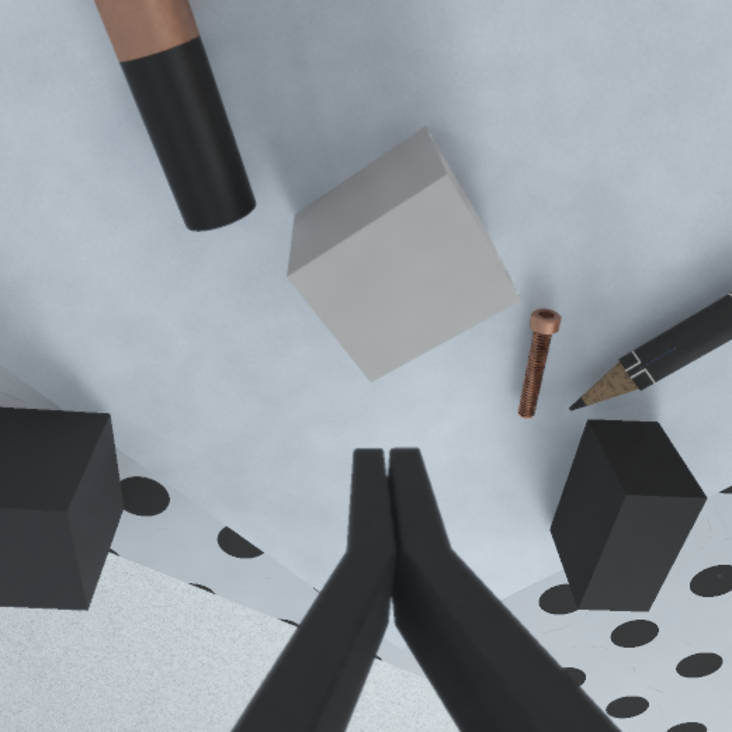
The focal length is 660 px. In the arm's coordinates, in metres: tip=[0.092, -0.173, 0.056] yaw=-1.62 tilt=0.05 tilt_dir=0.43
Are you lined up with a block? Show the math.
Block: pixel (398, 259)
Going straight down, the gripper lands at: (367, 316)
Offset right in the image ≈ 0.007 m
Offset up in the image ≈ 0.015 m
Image right, in the arm's axes = (cos(yaw), sin(yaw)) = (cos(-1.62), sin(-1.62)) = (-0.049, -0.999)
Image up, in the arm's axes = (-sin(yaw), cos(yaw)) = (0.999, -0.049)
Move = offset right × image right + offset up × image up = 0.007 × (-0.049, -0.999) + 0.015 × (0.999, -0.049) = (0.015, -0.008) m
Goal = tip + move = (0.092, -0.173) + (0.015, -0.008) = (0.107, -0.181) m
Distance to move = √(0.015² + (-0.008)²) = 0.017 m
Lined up (within 0.02 m)? 0.017 < 0.02, so yes
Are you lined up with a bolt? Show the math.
Bolt: pixel (537, 358)
Going straight down, the gripper lands at: (367, 316)
Offset right in the image ≈ 0.059 m
Offset up in the image ≈ -0.036 m
Image right, in the arm's axes = (cos(yaw), sin(yaw)) = (cos(-1.62), sin(-1.62)) = (-0.049, -0.999)
Image up, in the arm's axes = (-sin(yaw), cos(yaw)) = (0.999, -0.049)
Move = offset right × image right + offset up × image up = 0.059 × (-0.049, -0.999) + (-0.036) × (0.999, -0.049) = (-0.039, -0.057) m
Goal = tip + move = (0.092, -0.173) + (-0.039, -0.057) = (0.053, -0.230) m
Distance to move = √((-0.039)² + (-0.057)²) = 0.069 m
Lined up (within 0.02 m)? 0.069 ≥ 0.02, so no
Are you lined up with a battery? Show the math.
Battery: pixel (180, 108)
Going straight down, the gripper lands at: (367, 316)
Offset right in the image ≈ -0.045 m
Offset up in the image ≈ 0.045 m
Image right, in the arm's axes = (cos(yaw), sin(yaw)) = (cos(-1.62), sin(-1.62)) = (-0.049, -0.999)
Image up, in the arm's axes = (-sin(yaw), cos(yaw)) = (0.999, -0.049)
Move = offset right × image right + offset up × image up = -0.045 × (-0.049, -0.999) + 0.045 × (0.999, -0.049) = (0.047, 0.043) m
Goal = tip + move = (0.092, -0.173) + (0.047, 0.043) = (0.139, -0.130) m
Distance to move = √(0.047² + 0.043²) = 0.064 m
Lined up (within 0.02 m)? 0.064 ≥ 0.02, so no
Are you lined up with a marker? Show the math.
Marker: pixel (718, 323)
Going straight down, the gripper lands at: (367, 316)
Offset right in the image ≈ 0.111 m
Offset up in the image ≈ -0.021 m
Image right, in the arm's axes = (cos(yaw), sin(yaw)) = (cos(-1.62), sin(-1.62)) = (-0.049, -0.999)
Image up, in the arm's axes = (-sin(yaw), cos(yaw)) = (0.999, -0.049)
Move = offset right × image right + offset up × image up = 0.111 × (-0.049, -0.999) + (-0.021) × (0.999, -0.049) = (-0.026, -0.110) m
Goal = tip + move = (0.092, -0.173) + (-0.026, -0.110) = (0.066, -0.283) m
Distance to move = √((-0.026)² + (-0.110)²) = 0.113 m
Lined up (within 0.02 m)? 0.113 ≥ 0.02, so no
